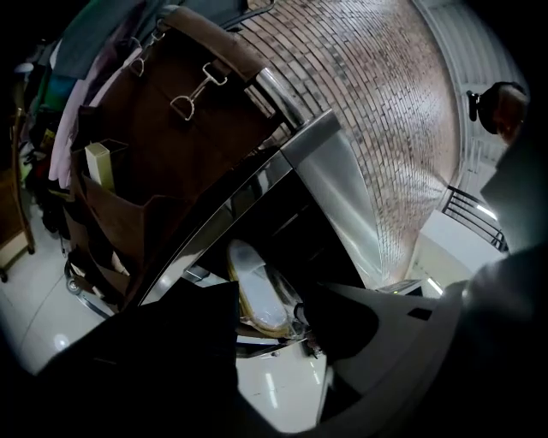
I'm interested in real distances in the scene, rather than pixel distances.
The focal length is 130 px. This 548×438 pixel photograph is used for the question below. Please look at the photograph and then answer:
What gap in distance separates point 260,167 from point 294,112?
72 millimetres

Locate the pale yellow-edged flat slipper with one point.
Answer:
[254, 287]

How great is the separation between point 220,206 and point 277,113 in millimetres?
120

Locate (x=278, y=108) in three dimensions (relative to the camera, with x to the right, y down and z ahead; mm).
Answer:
(8, -114, 113)

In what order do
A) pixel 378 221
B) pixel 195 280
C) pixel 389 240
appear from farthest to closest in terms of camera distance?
pixel 389 240 → pixel 378 221 → pixel 195 280

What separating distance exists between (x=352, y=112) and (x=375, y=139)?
10.48 inches

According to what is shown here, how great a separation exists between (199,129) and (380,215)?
4.545 feet

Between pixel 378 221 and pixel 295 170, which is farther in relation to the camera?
pixel 378 221

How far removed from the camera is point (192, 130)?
0.371 feet

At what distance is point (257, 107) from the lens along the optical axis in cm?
11.9

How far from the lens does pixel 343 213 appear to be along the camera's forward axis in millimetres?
174

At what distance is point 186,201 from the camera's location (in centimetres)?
14.7

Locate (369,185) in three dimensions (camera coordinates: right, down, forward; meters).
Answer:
(0.722, -0.221, 0.800)

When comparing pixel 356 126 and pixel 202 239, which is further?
pixel 356 126

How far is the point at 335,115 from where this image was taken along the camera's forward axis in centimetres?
11.2

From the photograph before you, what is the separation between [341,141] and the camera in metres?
0.127

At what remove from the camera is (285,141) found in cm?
12.0

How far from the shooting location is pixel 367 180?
30.65 inches
